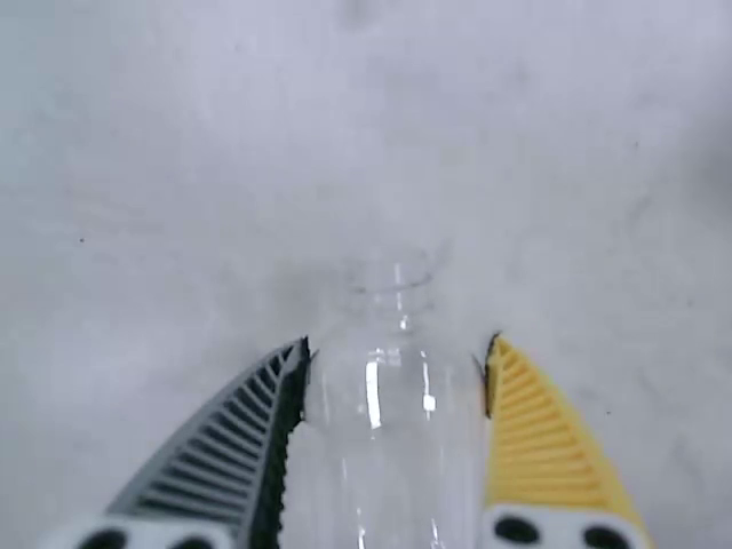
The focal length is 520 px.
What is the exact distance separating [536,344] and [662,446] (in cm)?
4.9

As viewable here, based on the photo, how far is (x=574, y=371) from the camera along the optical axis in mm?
153

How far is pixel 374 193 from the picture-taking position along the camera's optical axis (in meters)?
0.149

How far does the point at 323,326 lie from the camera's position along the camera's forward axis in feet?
0.500

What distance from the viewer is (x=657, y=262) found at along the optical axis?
0.149 metres

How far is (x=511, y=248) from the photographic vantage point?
149 millimetres

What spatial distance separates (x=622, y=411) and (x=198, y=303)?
0.130m

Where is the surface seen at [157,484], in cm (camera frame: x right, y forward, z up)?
(-3.8, 9.2, -3.7)

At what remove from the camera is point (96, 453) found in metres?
0.161

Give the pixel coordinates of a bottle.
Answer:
[394, 451]

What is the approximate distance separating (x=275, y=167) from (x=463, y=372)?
79 mm

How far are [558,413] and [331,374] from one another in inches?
2.40

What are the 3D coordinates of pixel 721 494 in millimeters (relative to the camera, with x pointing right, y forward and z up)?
(107, 156, -66)

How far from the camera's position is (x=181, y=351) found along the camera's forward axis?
0.512 ft

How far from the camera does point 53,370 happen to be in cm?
15.8
